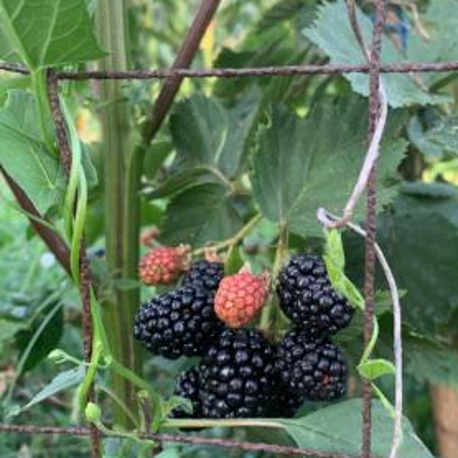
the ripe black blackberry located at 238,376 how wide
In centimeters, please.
2.0 cm.
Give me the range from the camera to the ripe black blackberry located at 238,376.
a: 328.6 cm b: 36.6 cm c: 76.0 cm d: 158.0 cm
b
